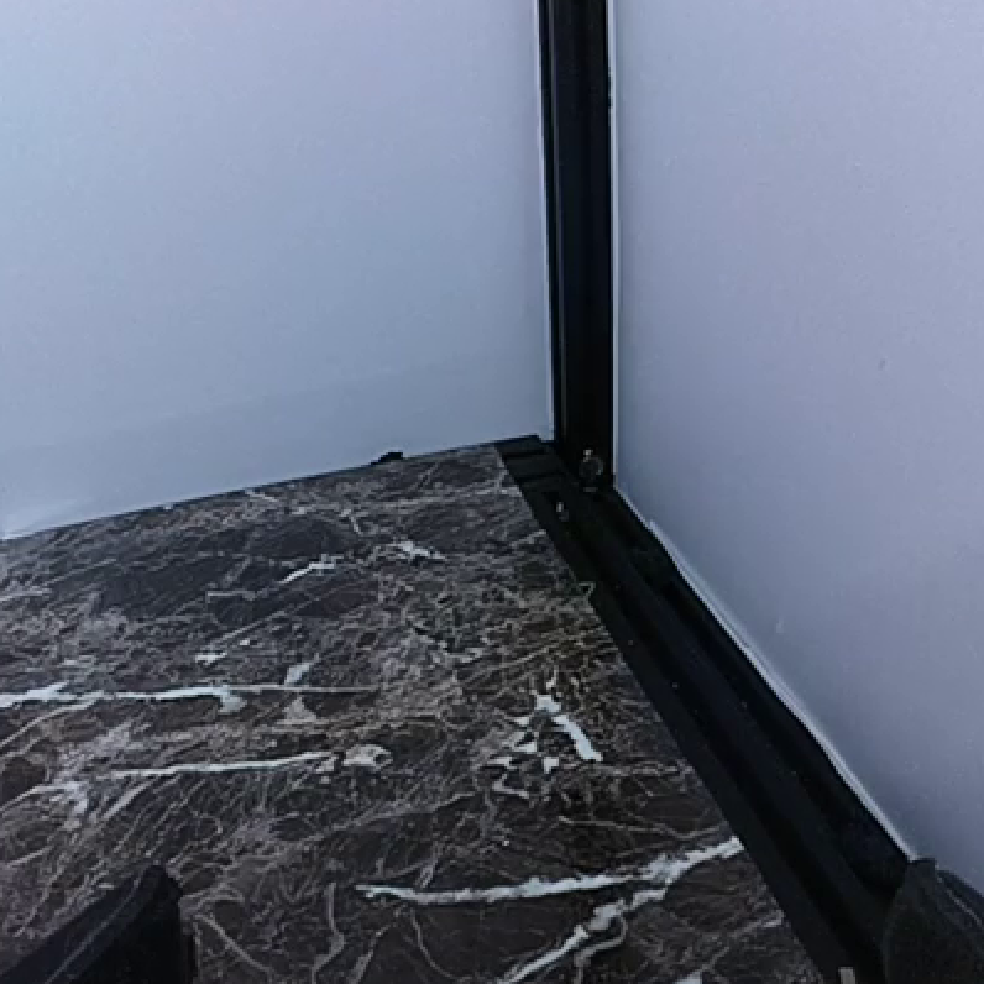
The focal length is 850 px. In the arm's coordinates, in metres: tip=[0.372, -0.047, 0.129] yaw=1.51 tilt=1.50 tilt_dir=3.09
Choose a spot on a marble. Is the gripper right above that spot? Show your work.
Marble: pixel (342, 698)
Going straight down, the gripper lands: below the image
Error right in the image ≈ -0.080 m
Error up in the image ≈ 0.177 m
Image right, in the arm's axes = (cos(yaw), sin(yaw)) = (cos(1.51), sin(1.51)) = (0.061, 0.998)
Image up, in the arm's axes = (-sin(yaw), cos(yaw)) = (-0.998, 0.061)
Move = error right × image right + error up × image up = -0.080 × (0.061, 0.998) + 0.177 × (-0.998, 0.061) = (-0.182, -0.069) m
Goal = tip + move = (0.372, -0.047) + (-0.182, -0.069) = (0.190, -0.116) m
Length of the move = √((-0.182)² + (-0.069)²) = 0.195 m
Lined up (within 0.02 m)? 0.195 ≥ 0.02, so no
